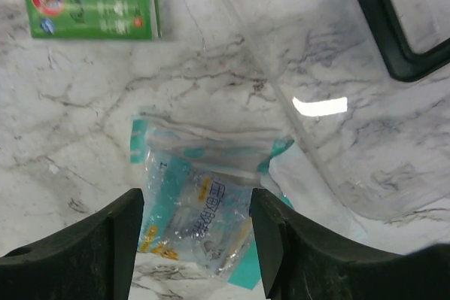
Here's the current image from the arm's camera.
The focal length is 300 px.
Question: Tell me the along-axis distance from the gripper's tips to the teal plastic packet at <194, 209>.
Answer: Roughly 0.8 centimeters.

